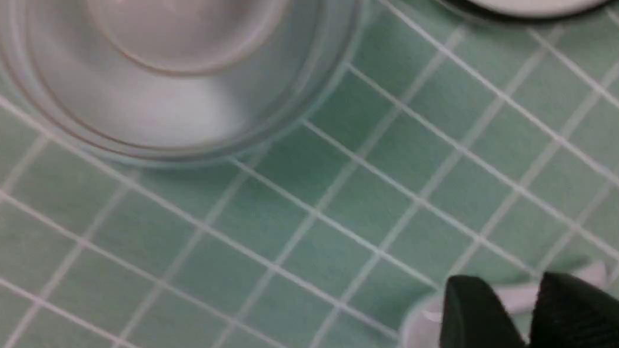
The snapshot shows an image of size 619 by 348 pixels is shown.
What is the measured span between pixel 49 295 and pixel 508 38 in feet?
0.949

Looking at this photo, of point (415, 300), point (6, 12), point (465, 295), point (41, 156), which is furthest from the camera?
point (415, 300)

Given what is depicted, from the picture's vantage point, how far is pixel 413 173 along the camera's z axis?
308 millimetres

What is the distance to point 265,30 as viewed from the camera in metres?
0.278

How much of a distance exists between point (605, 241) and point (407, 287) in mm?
131

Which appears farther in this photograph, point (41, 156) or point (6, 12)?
point (41, 156)

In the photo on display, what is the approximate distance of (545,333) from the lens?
116 mm

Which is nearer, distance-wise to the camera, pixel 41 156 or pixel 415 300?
pixel 41 156

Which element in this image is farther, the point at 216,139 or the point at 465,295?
the point at 216,139

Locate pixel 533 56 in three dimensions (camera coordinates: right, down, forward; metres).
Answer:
(0.130, -0.069, 0.310)

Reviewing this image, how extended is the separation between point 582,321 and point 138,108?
22.5 cm

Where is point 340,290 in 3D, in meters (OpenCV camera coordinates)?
(0.018, 0.068, 0.310)

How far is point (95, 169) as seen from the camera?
27.9cm

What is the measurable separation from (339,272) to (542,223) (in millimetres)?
129

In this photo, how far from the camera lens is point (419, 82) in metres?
0.301

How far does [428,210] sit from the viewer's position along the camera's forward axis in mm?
312

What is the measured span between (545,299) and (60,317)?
0.837 ft

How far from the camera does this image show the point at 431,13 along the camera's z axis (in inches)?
11.70

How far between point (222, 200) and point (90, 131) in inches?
2.93

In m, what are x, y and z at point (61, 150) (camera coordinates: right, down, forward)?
(-0.126, -0.012, 0.275)

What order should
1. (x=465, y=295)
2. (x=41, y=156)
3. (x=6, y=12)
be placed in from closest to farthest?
(x=465, y=295), (x=6, y=12), (x=41, y=156)

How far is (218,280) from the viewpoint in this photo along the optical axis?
297mm

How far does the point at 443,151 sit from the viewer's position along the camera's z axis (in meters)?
0.309
